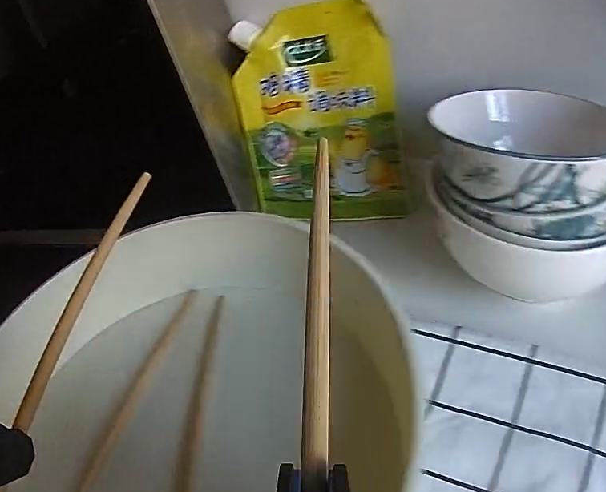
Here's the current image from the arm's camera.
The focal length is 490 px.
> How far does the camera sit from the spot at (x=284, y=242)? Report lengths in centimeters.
Looking through the camera, the spot at (x=284, y=242) is about 28.7 cm away.
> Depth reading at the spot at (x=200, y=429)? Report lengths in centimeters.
The camera depth at the spot at (x=200, y=429) is 25.1 cm.
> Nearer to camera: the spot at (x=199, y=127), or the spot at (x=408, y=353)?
In this photo, of the spot at (x=199, y=127) and the spot at (x=408, y=353), the one closer to the camera is the spot at (x=408, y=353).
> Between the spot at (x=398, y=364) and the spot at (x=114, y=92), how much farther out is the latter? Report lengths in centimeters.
Subtracting the depth of the spot at (x=398, y=364) from that of the spot at (x=114, y=92) gives 12.6 cm.
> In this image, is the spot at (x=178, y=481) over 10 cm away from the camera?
yes
